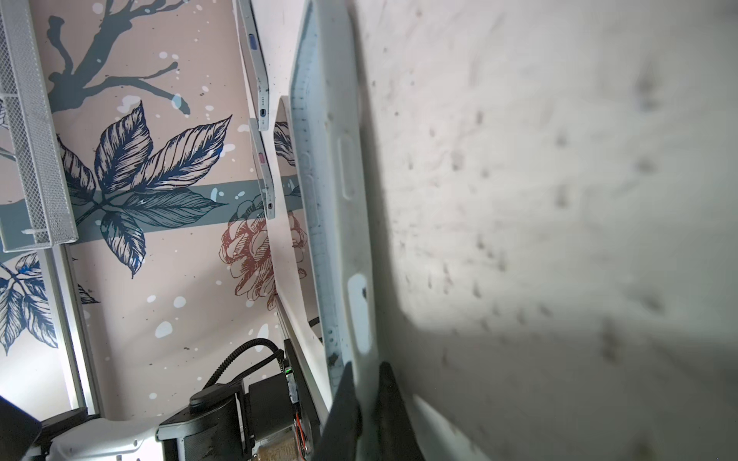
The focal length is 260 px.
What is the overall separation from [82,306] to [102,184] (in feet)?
0.729

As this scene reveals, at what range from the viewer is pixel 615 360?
0.034 metres

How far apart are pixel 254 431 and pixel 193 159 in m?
0.511

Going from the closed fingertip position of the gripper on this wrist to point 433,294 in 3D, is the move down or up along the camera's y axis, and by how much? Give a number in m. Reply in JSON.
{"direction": "up", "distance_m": 0.034}

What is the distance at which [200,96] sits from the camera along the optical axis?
1.865 feet

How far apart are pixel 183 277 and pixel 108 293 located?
128mm

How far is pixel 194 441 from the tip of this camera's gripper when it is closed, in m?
0.314

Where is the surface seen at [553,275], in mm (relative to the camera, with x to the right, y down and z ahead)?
(28, 7, 39)

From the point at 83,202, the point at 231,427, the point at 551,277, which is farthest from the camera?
the point at 83,202

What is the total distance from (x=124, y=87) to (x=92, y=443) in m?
0.566

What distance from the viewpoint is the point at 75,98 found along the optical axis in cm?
48.8

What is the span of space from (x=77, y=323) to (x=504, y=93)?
0.733m

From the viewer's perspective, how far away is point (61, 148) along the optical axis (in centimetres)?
48.2

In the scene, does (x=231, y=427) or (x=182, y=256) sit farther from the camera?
(x=182, y=256)

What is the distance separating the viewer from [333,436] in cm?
6.2

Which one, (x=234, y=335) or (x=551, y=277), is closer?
(x=551, y=277)

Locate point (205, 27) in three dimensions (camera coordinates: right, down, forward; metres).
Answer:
(-0.355, -0.406, 0.565)

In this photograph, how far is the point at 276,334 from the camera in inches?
26.01

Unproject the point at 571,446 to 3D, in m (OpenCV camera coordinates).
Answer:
(0.032, 0.032, 0.041)

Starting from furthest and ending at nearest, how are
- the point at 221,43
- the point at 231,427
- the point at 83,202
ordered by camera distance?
the point at 221,43 → the point at 83,202 → the point at 231,427

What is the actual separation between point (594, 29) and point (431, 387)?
0.079 m

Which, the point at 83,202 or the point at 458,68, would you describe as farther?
the point at 83,202

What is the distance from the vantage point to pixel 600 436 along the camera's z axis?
37mm

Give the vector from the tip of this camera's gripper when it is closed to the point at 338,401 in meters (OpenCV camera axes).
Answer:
(-0.007, -0.004, -0.021)

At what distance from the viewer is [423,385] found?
7.8cm

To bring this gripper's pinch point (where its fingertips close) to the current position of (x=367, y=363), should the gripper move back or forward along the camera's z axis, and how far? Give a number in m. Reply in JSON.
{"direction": "back", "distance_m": 0.017}

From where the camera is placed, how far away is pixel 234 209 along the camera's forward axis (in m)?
0.607
